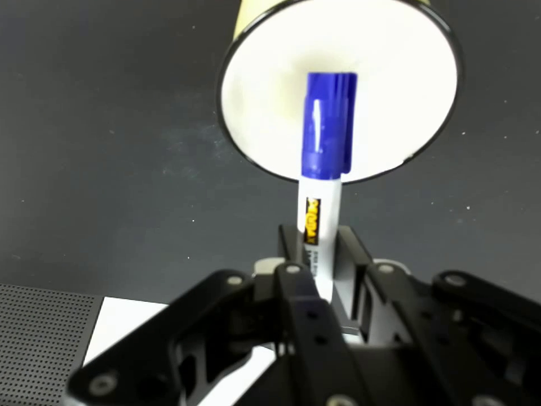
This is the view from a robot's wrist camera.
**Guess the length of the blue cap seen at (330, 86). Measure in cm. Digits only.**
3.6

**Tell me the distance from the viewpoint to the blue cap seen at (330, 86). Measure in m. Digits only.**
0.139

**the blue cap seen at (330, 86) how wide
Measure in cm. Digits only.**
1.7

